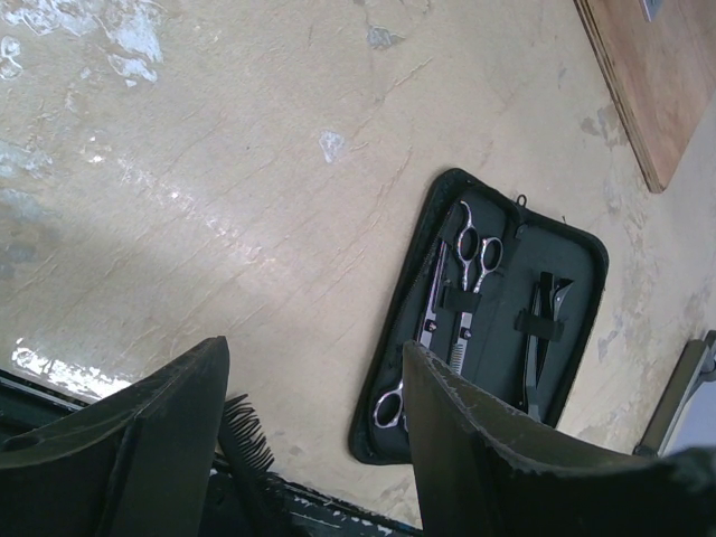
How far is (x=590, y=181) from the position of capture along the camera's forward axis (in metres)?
0.45

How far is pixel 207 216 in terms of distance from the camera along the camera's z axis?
23.6 cm

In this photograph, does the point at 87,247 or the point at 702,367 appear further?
the point at 702,367

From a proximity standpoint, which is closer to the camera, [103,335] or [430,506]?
[430,506]

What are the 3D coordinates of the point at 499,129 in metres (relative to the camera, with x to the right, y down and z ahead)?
(0.104, -0.103, 0.359)

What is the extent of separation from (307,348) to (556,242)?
230 mm

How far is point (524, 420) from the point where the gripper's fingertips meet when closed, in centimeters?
7.4

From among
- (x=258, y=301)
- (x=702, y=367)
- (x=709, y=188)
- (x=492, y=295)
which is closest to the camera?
(x=258, y=301)

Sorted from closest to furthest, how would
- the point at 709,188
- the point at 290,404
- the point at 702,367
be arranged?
the point at 290,404
the point at 709,188
the point at 702,367

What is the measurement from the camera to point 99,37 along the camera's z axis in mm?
194

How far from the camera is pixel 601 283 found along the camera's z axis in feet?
1.34

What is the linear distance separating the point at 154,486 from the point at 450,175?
28.6 centimetres

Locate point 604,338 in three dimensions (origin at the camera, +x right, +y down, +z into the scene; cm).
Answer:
(27.0, 7.7, 53.4)

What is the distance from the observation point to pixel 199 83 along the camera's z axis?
0.729 ft

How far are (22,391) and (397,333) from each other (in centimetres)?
21.1

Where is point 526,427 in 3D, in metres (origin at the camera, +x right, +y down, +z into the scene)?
(0.029, 0.028, 0.084)

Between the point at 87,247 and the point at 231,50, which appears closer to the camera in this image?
the point at 87,247

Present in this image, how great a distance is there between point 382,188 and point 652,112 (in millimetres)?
339

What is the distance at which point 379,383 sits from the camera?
31.8 cm

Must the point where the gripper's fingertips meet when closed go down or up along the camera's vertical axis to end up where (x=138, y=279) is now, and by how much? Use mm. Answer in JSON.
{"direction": "up", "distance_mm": 21}

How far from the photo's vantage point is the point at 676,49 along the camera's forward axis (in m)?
0.48

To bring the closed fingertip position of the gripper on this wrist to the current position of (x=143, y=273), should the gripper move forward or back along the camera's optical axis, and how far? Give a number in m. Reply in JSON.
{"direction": "forward", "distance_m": 0.075}

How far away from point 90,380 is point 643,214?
1.811 feet

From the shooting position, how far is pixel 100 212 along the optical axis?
8.10 inches

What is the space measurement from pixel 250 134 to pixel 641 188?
1.476ft

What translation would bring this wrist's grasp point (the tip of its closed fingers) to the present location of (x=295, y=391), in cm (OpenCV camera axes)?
(-2.4, 4.9, 14.2)

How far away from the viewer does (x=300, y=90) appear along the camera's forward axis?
254mm
